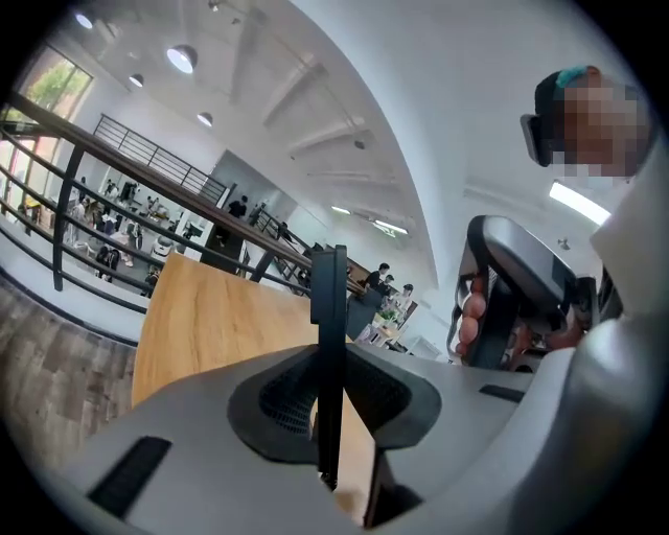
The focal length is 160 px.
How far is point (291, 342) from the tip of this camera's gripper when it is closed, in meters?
0.555

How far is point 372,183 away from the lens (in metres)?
4.134

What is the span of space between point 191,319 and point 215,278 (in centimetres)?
29.0

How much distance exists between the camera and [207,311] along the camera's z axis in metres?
0.411

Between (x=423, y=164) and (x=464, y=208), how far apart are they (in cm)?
212.8

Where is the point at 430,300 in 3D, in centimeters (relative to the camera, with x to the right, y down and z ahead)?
(293.8, 99.6, 425.8)

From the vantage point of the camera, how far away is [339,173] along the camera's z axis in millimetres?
4735

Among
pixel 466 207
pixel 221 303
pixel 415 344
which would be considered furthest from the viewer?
pixel 415 344

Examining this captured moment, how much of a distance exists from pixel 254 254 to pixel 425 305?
5362mm

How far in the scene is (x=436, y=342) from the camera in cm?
375.7

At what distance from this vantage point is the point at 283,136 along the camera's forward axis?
4.421 metres

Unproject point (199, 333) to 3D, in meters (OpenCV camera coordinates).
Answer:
(-0.355, 0.177, 0.325)

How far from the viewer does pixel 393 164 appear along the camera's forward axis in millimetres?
1263

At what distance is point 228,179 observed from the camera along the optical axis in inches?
189.81

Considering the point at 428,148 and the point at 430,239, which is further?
the point at 430,239

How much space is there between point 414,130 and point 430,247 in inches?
68.87

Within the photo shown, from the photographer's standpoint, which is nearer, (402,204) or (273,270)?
(273,270)

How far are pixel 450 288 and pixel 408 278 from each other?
1335 millimetres

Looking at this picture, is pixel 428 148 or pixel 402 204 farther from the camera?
pixel 402 204

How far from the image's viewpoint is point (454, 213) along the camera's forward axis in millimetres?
2418

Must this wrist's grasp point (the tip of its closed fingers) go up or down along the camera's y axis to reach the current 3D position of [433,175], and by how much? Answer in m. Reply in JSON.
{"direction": "up", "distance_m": 1.152}

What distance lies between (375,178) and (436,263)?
273.6cm

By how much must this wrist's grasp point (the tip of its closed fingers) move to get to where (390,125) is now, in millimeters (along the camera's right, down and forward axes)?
(418, -1104, 780)

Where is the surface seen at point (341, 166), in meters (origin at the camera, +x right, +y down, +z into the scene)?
(0.262, -3.107, 4.344)

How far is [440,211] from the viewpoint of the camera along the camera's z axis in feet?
6.574

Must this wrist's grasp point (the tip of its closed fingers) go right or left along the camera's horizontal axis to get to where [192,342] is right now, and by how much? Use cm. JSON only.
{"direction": "left", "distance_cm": 35.5}

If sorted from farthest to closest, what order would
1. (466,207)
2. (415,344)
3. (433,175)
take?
(415,344), (466,207), (433,175)
